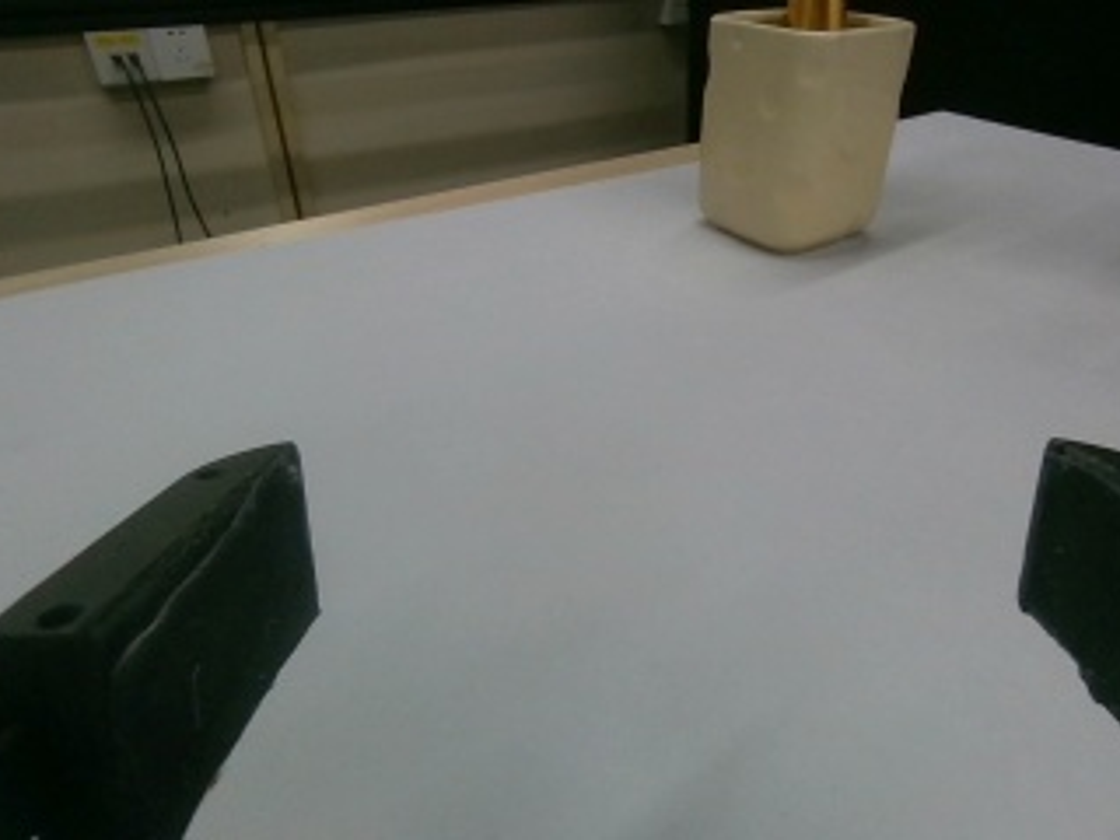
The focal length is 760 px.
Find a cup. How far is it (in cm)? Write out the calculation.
Location: (803, 120)
Opposite edges: (701, 117), (889, 132)
Size in pixels = sqrt((889 - 701)^2 + (132 - 117)^2) = 189 px
Actual size ≈ 9.7 cm
Distance from the camera = focal length * actual size / size in pixels = 760 * 9.7 / 189 = 39.0 cm
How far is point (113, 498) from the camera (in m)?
0.243
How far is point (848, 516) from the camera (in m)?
0.237
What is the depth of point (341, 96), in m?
1.440
